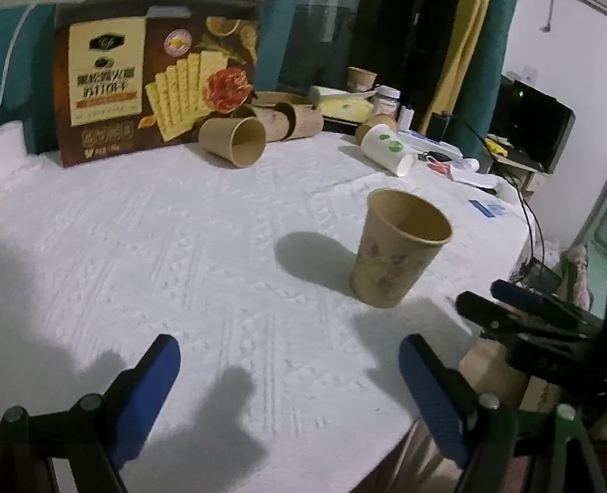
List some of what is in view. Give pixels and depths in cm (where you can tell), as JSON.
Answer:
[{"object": "white tablecloth", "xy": [92, 262], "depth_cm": 22.4}, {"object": "brown paper cup", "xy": [396, 253], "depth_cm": 21.5}, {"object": "cracker box", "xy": [156, 68], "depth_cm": 35.5}, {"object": "desk lamp", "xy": [0, 147]}]

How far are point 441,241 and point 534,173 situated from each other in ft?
5.585

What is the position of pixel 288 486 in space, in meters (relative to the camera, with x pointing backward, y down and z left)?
(-0.132, 0.134, 0.007)

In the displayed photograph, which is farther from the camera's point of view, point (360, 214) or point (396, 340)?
point (360, 214)

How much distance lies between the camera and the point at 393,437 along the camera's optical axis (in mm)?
167

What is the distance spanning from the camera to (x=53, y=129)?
38.2cm

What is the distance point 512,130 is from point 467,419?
2.079m

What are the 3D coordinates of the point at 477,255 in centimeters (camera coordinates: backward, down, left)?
(-36.6, 1.1, -23.6)

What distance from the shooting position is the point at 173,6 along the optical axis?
1.002ft

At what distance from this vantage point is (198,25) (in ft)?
1.142

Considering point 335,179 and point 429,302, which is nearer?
point 429,302

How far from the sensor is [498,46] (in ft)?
2.676

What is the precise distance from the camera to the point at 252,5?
14.91 inches

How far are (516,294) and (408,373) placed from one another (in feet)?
0.651

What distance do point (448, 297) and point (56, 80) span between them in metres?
0.557

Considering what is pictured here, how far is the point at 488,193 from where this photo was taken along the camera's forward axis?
0.571m

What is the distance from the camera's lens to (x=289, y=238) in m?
0.312

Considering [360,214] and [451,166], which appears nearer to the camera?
[360,214]
